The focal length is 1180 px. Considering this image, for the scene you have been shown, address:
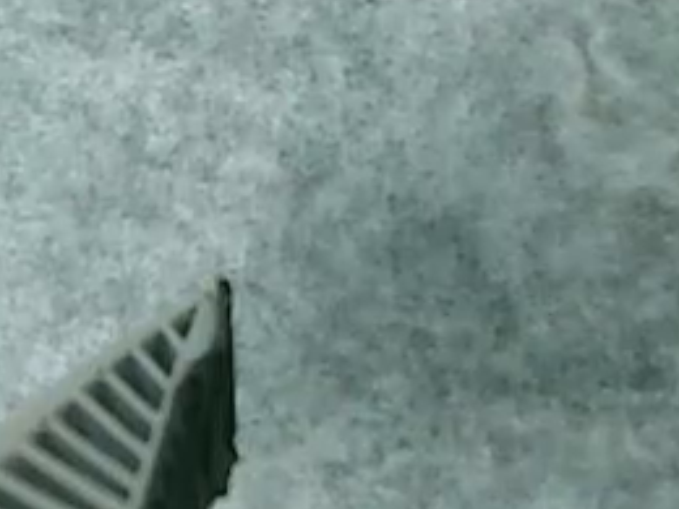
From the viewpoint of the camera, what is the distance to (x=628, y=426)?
0.15 m

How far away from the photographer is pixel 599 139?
0.14 meters

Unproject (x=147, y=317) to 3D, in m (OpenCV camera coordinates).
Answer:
(-0.024, 0.008, 0.150)

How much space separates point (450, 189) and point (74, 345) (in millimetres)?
51

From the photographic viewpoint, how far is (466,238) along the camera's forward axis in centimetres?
14.7

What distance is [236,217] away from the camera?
0.485ft

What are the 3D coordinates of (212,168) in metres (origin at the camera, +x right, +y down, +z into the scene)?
(-0.016, -0.011, 0.147)

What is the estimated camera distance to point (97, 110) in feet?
0.48

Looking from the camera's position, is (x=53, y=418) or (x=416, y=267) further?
(x=416, y=267)

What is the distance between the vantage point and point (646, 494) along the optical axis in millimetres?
148

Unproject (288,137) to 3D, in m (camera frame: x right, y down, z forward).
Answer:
(-0.006, -0.015, 0.147)

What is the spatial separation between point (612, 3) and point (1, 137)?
78mm

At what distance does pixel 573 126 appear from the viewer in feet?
0.48

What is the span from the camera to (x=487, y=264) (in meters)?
0.15

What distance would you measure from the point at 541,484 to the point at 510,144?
4.2cm

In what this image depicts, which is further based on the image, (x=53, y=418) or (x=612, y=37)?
(x=612, y=37)

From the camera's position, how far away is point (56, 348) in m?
0.15

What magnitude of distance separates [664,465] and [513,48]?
2.16 inches

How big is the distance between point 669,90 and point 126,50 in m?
0.07

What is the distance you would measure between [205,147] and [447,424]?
4.6 cm
